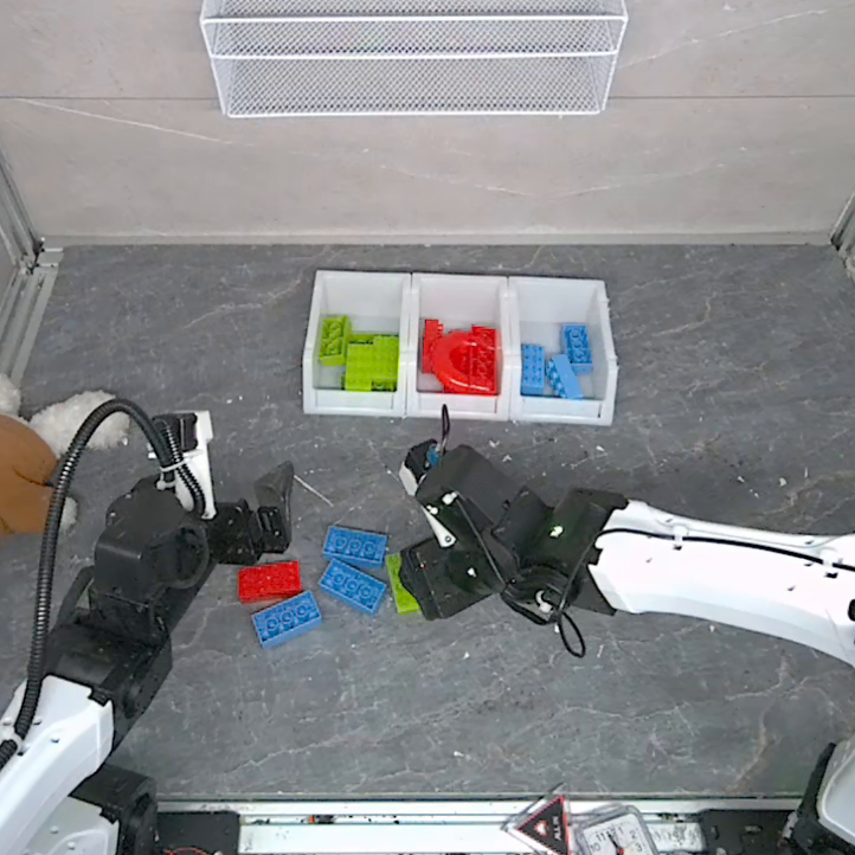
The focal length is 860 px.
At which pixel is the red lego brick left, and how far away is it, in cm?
(257, 582), 89.3 cm
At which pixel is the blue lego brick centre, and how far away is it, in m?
(345, 583), 0.892 m
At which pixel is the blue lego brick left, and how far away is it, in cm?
(275, 625), 87.2 cm
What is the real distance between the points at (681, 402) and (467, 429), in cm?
27.1
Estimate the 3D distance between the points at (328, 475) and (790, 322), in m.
0.646
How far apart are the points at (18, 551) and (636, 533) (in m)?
0.692
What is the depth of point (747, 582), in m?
0.516
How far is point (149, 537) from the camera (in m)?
0.619
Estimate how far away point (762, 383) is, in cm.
108.4
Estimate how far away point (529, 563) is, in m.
0.630
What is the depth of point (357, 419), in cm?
104.3
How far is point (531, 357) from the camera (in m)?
1.078
